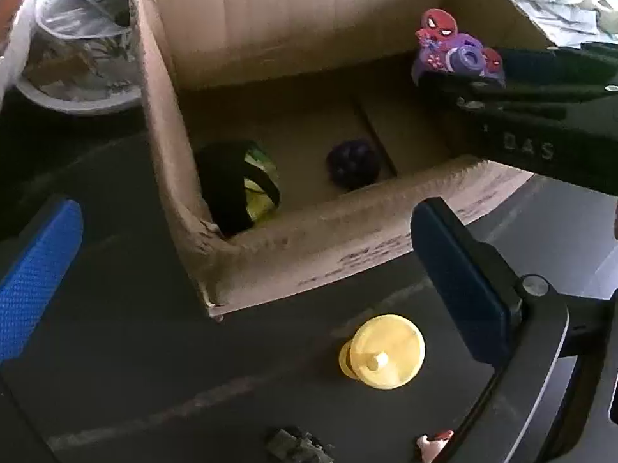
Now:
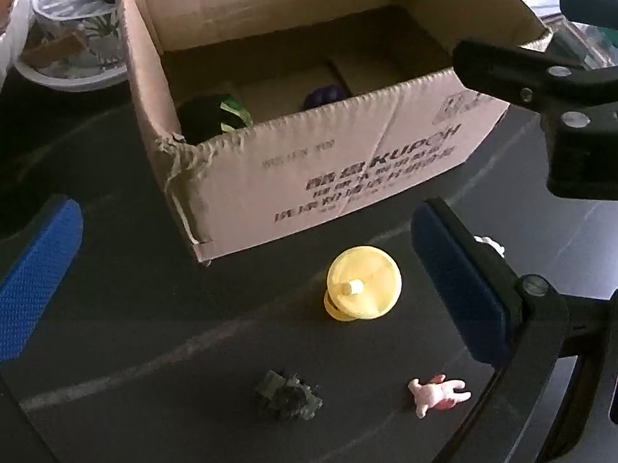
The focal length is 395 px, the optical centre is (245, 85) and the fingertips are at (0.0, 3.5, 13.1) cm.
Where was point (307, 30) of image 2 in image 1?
[339, 70]
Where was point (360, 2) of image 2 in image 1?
[398, 43]
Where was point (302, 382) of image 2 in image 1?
[314, 442]
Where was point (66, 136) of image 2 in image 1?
[69, 165]
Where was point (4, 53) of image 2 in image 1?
[1, 77]
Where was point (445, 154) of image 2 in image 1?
[475, 213]
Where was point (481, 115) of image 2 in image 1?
[512, 183]
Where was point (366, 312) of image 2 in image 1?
[387, 382]
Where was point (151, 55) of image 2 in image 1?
[170, 101]
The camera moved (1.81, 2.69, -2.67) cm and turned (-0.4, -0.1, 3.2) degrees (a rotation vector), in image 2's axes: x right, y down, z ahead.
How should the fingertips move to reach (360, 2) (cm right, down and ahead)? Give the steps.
Match in image 1: (398, 43)
Lens distortion: too large to triangulate
Depth ≈ 29.4 cm
Right of the camera ≈ 9.0 cm
Down from the camera ≈ -6.5 cm
Offset = (right, down, depth) - fingertips = (9.0, -6.5, 29.4) - (0.0, 3.5, 13.1) = (9.0, -10.0, 16.3) cm
Between the fingers? no
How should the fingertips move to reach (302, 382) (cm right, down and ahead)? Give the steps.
Match in image 1: (314, 442)
Lens distortion: too large to triangulate
Depth ≈ 19.4 cm
Right of the camera ≈ 3.5 cm
Down from the camera ≈ 18.6 cm
Offset = (right, down, depth) - fingertips = (3.5, 18.6, 19.4) - (0.0, 3.5, 13.1) = (3.5, 15.1, 6.3) cm
Between the fingers? no
